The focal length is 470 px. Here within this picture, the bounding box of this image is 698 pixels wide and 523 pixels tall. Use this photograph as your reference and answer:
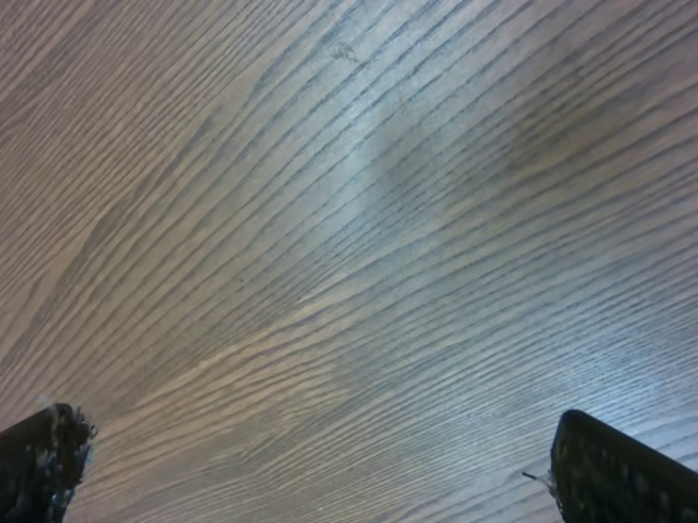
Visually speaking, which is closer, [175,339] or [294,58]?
[294,58]

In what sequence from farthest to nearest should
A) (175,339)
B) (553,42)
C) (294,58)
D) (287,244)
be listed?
(175,339) → (287,244) → (294,58) → (553,42)

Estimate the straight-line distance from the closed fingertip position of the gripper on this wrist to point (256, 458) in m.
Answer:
0.28

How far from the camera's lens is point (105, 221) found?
30.8 cm

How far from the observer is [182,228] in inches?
11.67

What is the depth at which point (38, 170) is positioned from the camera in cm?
30.6

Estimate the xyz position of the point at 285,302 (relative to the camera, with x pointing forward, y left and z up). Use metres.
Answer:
(0.298, 0.040, -0.026)

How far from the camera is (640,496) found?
74 millimetres

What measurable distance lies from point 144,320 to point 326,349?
13.4 cm

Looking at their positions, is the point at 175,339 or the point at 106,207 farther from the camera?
the point at 175,339

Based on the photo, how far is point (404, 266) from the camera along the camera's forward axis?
0.27m

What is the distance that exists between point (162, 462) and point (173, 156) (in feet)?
0.82

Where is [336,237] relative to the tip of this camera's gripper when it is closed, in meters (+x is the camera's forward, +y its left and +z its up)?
(0.181, 0.003, 0.048)

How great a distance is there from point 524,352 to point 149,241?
243 mm

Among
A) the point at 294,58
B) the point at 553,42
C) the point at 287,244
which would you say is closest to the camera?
the point at 553,42

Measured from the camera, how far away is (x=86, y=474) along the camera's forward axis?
1.315ft

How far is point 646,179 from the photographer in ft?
0.76

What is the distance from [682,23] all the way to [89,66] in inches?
12.08

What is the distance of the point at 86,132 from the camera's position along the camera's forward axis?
28.9cm

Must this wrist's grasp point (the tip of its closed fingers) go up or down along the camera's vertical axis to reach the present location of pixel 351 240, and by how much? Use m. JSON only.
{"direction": "up", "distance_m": 0.047}

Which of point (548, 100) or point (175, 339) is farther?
point (175, 339)

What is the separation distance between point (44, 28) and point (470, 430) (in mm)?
359

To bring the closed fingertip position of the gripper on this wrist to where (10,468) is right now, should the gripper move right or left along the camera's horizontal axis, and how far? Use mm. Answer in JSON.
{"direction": "left", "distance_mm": 47}

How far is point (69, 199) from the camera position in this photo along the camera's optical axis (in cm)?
30.9

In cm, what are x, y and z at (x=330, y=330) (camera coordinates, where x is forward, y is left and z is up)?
(29.7, 1.2, -4.3)

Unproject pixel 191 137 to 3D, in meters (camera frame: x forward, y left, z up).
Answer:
(0.274, 0.094, 0.074)

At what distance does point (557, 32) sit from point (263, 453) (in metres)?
0.32
